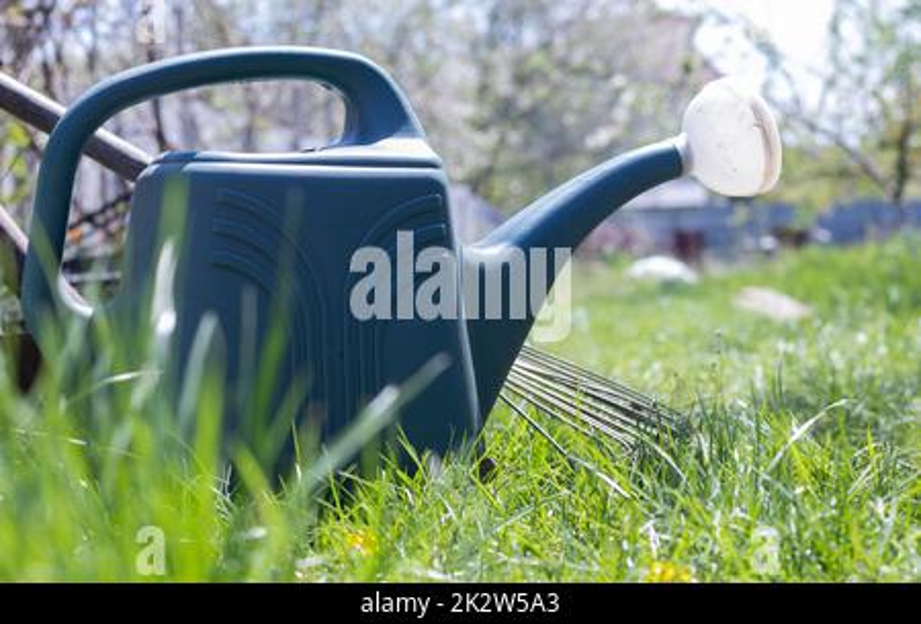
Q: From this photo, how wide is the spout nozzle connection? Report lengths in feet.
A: ~0.3 feet.
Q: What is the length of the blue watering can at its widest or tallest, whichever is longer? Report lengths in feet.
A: ~1.8 feet.
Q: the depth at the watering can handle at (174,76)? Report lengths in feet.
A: ~4.5 feet.
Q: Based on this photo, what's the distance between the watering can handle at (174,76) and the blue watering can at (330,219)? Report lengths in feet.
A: ~0.5 feet.
